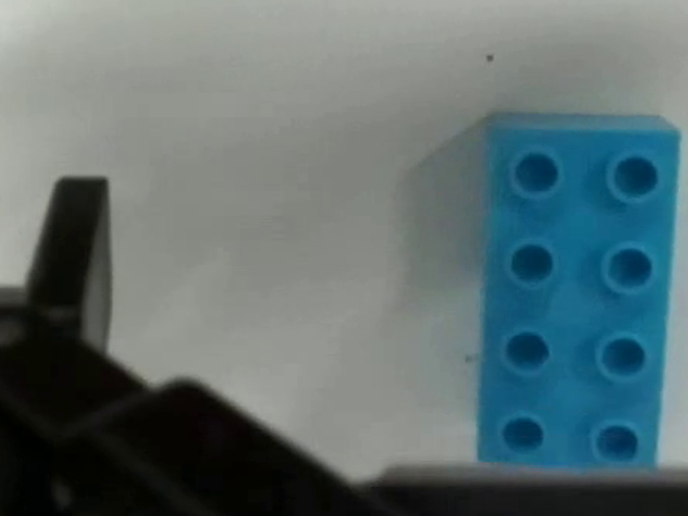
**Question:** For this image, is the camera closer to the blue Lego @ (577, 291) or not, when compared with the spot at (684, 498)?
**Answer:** No.

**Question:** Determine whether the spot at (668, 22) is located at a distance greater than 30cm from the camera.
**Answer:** No.

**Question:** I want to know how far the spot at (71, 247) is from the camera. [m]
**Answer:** Close to 0.131m.

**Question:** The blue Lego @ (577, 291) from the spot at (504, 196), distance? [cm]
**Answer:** Roughly 2.2cm in a straight line.

